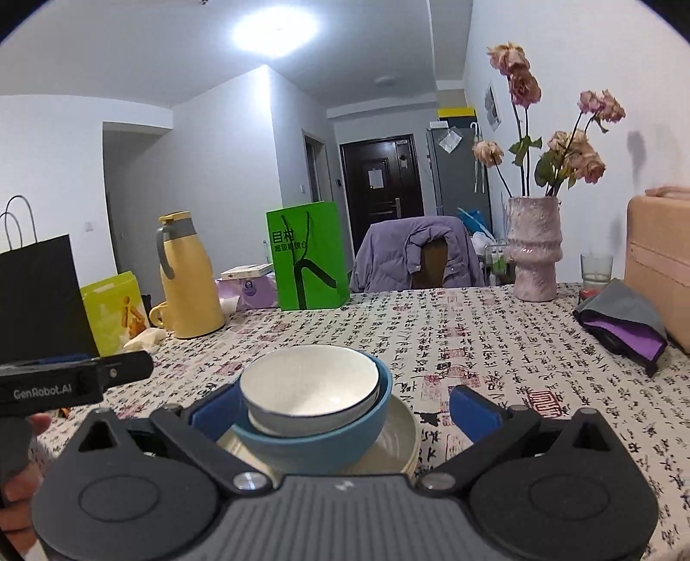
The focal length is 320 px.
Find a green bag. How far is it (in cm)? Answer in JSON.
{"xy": [305, 236], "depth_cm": 80.4}
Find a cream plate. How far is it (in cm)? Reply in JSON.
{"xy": [393, 452], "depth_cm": 27.2}
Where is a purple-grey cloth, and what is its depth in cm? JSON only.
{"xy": [389, 256], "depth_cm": 143.9}
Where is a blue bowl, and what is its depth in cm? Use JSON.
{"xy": [319, 454], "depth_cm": 21.4}
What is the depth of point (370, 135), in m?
4.579
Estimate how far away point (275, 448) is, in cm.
20.8
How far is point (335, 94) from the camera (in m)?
3.788
